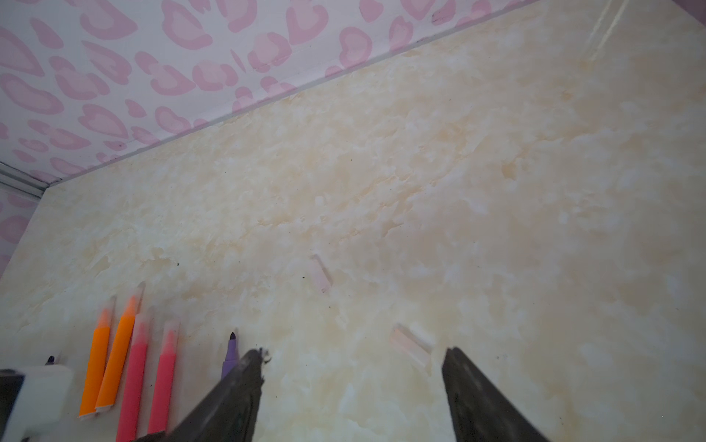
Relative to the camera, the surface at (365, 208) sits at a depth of 300 mm.
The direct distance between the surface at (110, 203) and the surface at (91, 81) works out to 194 mm.
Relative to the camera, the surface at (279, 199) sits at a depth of 345 mm.
